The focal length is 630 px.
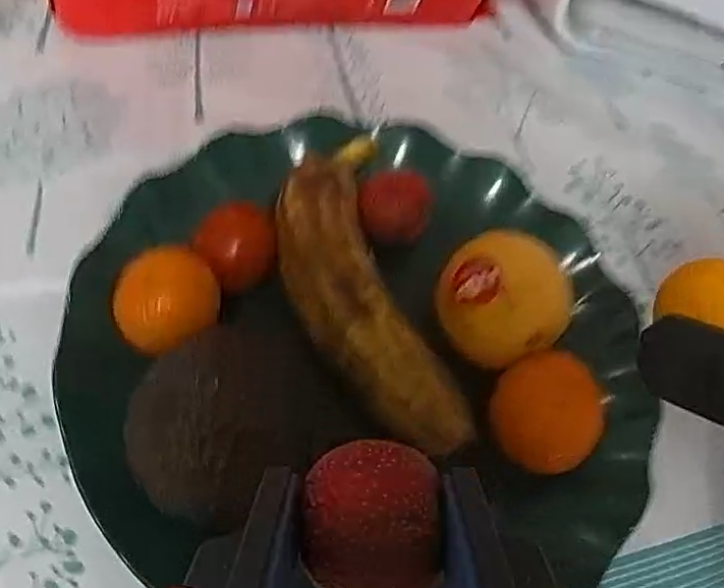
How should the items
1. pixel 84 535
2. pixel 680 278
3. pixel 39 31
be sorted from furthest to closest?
1. pixel 39 31
2. pixel 84 535
3. pixel 680 278

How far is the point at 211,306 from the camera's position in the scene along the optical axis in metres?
0.222

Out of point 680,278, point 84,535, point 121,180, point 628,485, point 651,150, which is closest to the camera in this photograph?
point 680,278

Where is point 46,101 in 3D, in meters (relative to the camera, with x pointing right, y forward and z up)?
(-0.173, 0.304, 0.109)

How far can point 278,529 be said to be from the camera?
100 millimetres

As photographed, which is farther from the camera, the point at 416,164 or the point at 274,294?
the point at 416,164

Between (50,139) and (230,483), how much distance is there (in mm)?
218

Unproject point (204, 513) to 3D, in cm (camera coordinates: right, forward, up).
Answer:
(-4.7, 17.3, -6.4)

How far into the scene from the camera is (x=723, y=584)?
0.231 meters

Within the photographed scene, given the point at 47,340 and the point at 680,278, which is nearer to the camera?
the point at 680,278

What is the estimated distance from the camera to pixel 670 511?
0.810 feet

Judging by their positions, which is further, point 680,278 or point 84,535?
point 84,535

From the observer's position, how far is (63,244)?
10.21 inches

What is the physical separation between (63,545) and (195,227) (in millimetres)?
138

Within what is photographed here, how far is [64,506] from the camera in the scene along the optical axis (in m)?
0.202

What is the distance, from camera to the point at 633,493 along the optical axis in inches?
8.72

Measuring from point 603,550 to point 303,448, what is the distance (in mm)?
121

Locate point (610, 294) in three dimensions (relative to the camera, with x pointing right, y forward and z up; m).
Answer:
(0.114, 0.272, 0.001)

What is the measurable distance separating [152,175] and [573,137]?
0.822 ft

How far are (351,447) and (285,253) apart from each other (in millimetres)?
131

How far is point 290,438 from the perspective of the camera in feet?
0.599

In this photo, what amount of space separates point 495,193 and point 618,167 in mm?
118

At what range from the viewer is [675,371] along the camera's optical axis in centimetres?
12.1
